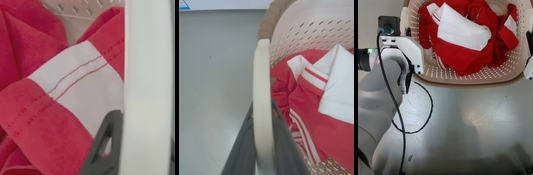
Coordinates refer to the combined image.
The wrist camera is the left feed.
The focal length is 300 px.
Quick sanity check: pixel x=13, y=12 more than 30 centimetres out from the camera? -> no
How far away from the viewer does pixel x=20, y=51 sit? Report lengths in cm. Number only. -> 17.5
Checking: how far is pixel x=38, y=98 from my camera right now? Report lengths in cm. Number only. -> 13.0
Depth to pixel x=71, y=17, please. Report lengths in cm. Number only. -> 19.9
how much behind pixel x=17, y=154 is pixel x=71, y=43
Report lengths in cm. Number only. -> 5.3
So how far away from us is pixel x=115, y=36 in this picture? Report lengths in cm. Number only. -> 13.9
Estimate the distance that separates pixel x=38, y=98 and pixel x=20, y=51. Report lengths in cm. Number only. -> 5.5
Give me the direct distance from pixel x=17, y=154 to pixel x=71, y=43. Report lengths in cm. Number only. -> 8.3
